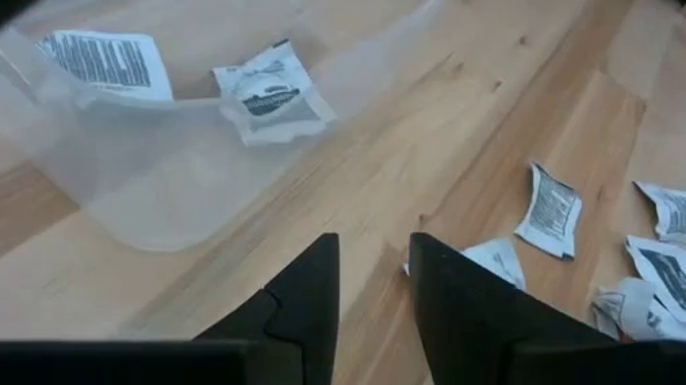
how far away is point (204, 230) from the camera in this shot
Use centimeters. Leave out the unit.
15.9
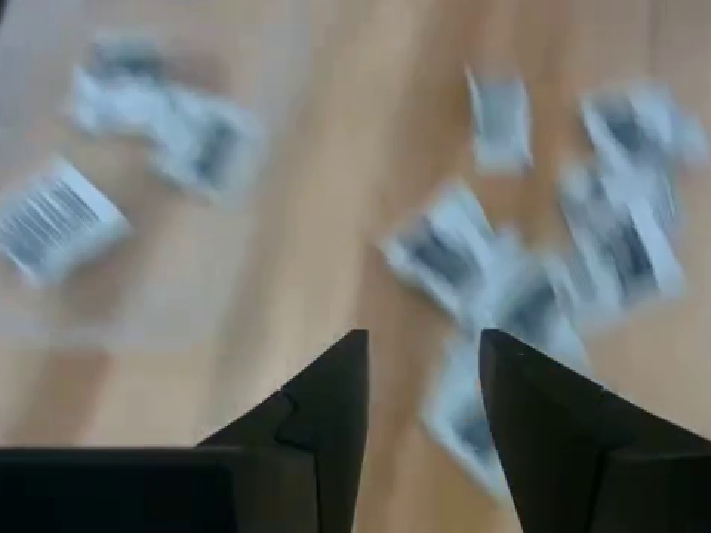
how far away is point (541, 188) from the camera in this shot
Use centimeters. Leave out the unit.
22.7
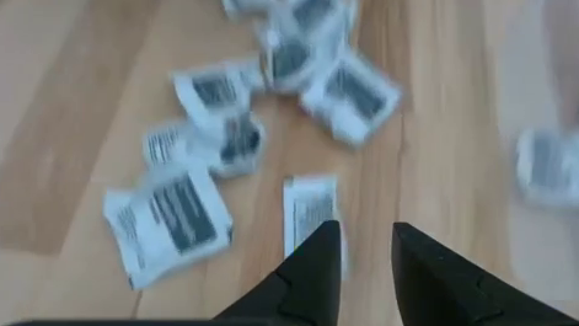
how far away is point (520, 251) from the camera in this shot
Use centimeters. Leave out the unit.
20.5
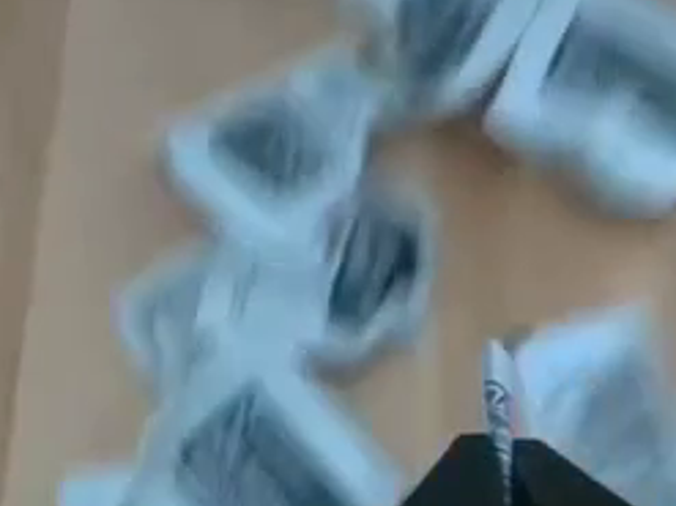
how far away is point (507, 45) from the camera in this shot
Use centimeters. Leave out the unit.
20.3
